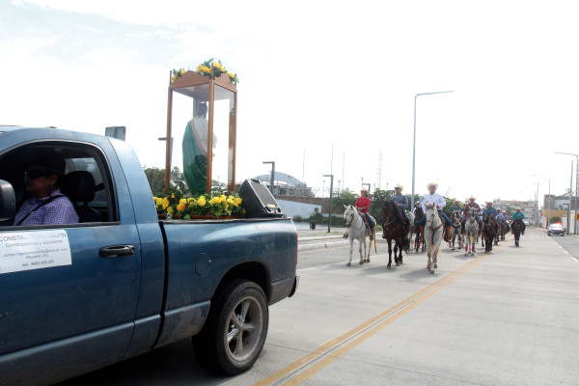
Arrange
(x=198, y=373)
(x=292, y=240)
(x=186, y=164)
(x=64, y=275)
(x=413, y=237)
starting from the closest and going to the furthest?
(x=64, y=275)
(x=198, y=373)
(x=292, y=240)
(x=186, y=164)
(x=413, y=237)

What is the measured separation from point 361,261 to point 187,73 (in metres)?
9.05

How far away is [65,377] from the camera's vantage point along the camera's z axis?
291 cm

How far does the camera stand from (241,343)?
4.45 m

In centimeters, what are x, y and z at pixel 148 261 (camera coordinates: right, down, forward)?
(-104, 51, 334)

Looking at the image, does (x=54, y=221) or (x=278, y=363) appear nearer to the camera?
(x=54, y=221)

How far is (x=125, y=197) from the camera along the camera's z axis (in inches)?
134

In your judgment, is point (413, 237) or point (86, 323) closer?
point (86, 323)

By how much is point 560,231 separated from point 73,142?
2610 inches

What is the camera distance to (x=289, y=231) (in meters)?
5.14

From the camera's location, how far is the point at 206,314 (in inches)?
154

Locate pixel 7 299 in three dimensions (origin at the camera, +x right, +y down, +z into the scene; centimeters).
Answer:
(-155, 58, 248)

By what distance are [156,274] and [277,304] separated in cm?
442

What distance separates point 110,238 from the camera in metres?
3.14

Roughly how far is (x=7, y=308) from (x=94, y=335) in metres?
0.65

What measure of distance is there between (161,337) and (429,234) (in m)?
10.9

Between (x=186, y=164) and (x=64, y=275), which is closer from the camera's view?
(x=64, y=275)

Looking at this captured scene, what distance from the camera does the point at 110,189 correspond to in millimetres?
3396

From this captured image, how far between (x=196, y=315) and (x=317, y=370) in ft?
5.07

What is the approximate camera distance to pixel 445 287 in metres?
10.2

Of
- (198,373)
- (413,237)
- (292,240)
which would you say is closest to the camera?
(198,373)

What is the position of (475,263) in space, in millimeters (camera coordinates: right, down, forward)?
(6428, 2454, 15688)

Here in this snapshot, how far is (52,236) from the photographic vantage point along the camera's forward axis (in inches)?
110
